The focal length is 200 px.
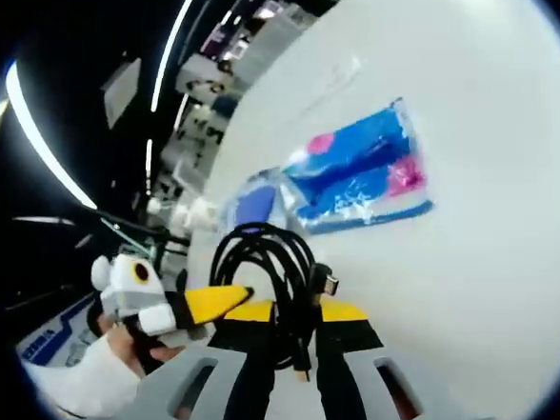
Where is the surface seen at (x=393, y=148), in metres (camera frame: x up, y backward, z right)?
(0.044, -0.121, 0.080)

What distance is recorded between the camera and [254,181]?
33.1 cm

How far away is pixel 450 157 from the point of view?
0.098 m

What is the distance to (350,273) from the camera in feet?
0.472

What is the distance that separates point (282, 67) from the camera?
0.553m

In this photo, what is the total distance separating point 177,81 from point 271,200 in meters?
4.608

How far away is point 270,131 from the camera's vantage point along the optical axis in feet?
1.285

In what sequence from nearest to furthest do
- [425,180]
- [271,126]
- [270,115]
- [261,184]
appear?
[425,180], [261,184], [271,126], [270,115]

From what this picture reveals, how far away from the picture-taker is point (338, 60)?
26.3cm

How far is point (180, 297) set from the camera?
13.4cm

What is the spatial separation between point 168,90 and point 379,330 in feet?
16.287

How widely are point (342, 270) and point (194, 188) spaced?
1.497 meters

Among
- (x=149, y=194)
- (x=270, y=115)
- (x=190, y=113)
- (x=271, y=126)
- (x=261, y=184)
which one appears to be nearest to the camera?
(x=261, y=184)

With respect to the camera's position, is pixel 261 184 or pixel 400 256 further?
pixel 261 184

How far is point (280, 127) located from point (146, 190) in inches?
203.51

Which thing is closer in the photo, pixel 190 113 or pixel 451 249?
pixel 451 249

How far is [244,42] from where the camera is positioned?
2.520 m

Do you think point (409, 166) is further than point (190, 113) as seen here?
No

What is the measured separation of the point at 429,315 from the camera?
0.271 ft

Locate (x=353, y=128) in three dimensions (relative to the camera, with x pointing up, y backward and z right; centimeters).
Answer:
(8.3, -18.3, 7.4)

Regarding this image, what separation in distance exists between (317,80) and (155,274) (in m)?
0.387

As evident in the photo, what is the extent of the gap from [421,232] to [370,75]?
20.1cm

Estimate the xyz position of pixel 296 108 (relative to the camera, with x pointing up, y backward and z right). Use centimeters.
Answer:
(18.2, -32.7, 2.8)
